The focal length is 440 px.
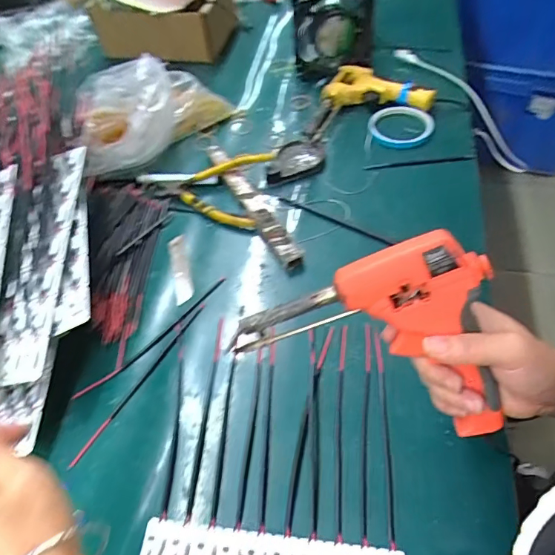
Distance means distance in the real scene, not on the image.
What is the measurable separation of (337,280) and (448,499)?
8.05 inches

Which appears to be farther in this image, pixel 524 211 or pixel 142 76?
pixel 524 211

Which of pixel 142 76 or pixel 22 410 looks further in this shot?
pixel 142 76

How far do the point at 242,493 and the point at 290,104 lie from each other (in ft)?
1.75

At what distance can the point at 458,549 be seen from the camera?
0.33m

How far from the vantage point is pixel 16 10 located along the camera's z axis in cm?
77.7

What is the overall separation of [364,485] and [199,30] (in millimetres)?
635

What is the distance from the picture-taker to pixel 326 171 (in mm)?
581

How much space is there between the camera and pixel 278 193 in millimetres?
561

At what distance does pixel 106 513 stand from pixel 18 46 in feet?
2.62

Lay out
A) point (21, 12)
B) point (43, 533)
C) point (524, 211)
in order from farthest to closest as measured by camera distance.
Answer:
point (524, 211) → point (21, 12) → point (43, 533)

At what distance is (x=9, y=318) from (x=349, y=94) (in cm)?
52.3

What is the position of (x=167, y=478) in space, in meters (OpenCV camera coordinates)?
(-0.093, 0.169, 0.370)

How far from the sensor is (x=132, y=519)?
0.35 meters

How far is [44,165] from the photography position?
432mm

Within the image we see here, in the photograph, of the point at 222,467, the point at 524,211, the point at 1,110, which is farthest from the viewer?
the point at 524,211

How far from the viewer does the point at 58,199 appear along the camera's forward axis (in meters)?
0.42

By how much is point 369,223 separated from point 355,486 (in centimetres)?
28.7

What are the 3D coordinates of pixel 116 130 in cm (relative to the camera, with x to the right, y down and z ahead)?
(-21.8, -19.9, 59.9)

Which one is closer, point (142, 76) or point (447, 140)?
point (142, 76)

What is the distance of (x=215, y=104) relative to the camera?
62.9 cm

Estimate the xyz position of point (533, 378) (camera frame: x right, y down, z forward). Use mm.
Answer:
(166, 65, 285)

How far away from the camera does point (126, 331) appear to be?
454mm
